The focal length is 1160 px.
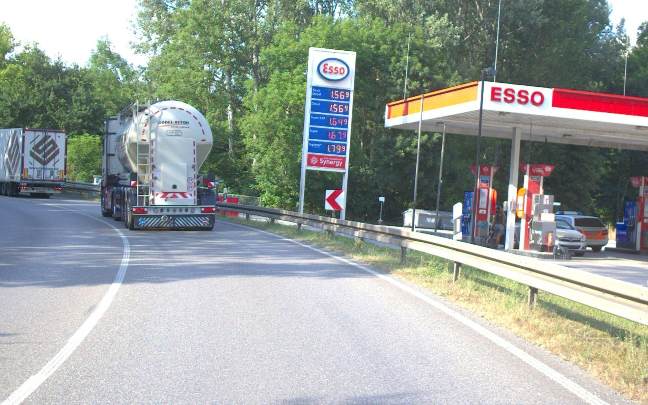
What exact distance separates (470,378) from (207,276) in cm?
991

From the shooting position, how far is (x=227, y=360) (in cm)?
993

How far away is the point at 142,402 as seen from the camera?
810cm

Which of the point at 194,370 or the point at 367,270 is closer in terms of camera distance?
the point at 194,370

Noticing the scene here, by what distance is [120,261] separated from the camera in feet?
69.9

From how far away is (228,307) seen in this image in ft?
46.0

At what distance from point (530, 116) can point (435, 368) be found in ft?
106

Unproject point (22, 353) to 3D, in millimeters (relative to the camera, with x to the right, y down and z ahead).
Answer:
(-2639, 1355, 10195)

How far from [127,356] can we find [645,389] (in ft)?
14.6

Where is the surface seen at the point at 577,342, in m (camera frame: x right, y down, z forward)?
(2.45, 1.37, 11.08)

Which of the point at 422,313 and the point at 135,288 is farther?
the point at 135,288

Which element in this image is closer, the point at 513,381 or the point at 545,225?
the point at 513,381

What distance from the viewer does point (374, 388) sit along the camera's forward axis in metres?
8.68

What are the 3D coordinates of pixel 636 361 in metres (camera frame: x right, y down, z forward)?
(2.63, 1.36, 9.67)

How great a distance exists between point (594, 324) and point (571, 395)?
4828 mm

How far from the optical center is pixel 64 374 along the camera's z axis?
9.17 m

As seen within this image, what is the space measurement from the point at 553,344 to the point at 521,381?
207cm

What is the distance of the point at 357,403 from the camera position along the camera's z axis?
8069 mm

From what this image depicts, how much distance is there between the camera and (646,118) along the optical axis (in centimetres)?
3884

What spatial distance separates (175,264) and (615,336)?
414 inches

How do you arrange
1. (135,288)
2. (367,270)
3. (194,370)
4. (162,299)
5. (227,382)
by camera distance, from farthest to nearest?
(367,270) → (135,288) → (162,299) → (194,370) → (227,382)

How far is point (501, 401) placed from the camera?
8183 mm

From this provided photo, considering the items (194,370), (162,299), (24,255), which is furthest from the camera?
(24,255)
